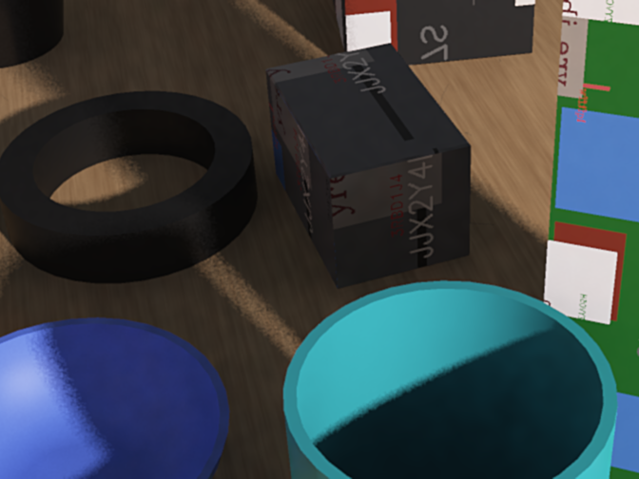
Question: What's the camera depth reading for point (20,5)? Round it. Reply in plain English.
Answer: The distance between the lens and point (20,5) is 62 cm.

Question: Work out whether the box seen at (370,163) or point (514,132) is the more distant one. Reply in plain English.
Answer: Looking at the box seen at (370,163) and point (514,132), the one further back is point (514,132).

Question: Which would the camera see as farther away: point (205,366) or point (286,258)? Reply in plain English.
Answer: Depth comparison of point (205,366) and point (286,258): the farther is point (286,258).

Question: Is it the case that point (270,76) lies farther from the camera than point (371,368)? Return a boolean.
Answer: true

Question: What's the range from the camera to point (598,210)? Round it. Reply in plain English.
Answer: In this image, the depth of point (598,210) is roughly 28 cm.

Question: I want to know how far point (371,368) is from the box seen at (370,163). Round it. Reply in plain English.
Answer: From point (371,368) to the box seen at (370,163) it is 15 cm.

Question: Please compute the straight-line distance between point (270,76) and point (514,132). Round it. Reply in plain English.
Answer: Taking depth into account, point (270,76) and point (514,132) are 12 cm apart.

